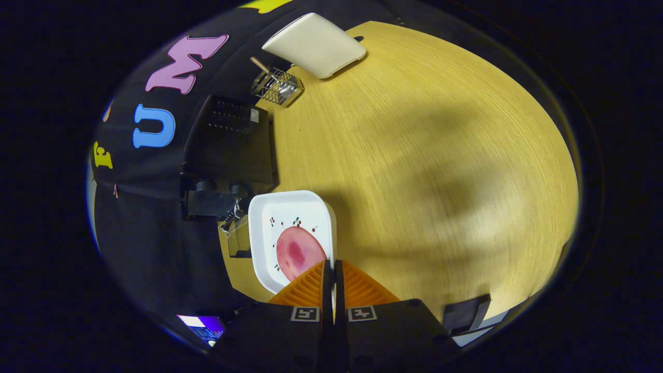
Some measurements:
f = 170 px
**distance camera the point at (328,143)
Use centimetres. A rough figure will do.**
25 cm

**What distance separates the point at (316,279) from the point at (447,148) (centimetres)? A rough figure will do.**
19 cm

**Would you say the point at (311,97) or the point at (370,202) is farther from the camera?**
the point at (311,97)

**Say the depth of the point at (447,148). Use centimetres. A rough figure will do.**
15 cm

